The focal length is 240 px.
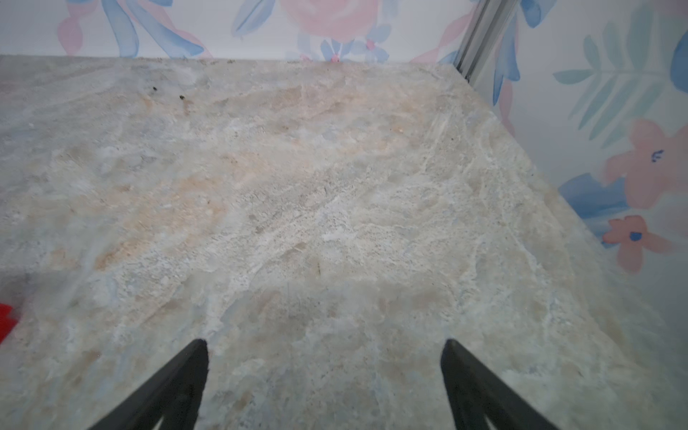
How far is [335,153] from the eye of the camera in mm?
248

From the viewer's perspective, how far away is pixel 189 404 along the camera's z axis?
87mm

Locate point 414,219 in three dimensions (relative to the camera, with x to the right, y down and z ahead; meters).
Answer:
(0.075, 0.003, 0.215)

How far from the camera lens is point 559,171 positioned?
27.7cm

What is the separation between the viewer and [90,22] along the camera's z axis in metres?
0.323

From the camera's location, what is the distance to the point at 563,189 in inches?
10.63

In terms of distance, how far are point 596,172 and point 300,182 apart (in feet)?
0.976

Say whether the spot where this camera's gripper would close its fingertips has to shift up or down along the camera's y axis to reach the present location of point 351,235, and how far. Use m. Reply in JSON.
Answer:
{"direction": "up", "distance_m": 0.035}

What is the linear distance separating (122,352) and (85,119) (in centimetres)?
24.1

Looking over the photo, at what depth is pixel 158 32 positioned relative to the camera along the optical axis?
13.34 inches

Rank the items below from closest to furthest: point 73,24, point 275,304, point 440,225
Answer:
point 275,304, point 440,225, point 73,24

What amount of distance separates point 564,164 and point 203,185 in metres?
0.381

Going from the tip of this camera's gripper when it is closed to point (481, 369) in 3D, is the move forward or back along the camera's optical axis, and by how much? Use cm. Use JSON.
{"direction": "back", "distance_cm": 1.9}

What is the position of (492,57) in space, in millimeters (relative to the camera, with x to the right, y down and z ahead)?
(251, -227, 372)

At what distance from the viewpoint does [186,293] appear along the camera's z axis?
157 millimetres

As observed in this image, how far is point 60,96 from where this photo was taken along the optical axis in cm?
26.7

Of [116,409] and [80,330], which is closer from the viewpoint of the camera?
[116,409]

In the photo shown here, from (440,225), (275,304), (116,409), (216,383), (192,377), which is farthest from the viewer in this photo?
(440,225)

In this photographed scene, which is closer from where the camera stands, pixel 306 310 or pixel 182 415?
pixel 182 415

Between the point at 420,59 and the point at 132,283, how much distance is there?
0.470 metres

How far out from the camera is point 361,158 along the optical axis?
247mm

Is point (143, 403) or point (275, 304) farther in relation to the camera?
point (275, 304)

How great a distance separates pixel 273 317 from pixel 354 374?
0.060 metres

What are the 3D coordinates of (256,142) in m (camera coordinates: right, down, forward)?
(-0.076, -0.069, 0.248)

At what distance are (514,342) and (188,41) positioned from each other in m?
0.494

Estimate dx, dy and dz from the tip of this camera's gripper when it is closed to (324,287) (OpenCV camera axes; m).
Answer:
(-0.005, -0.003, 0.076)

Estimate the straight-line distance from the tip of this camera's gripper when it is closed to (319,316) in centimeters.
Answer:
6.7
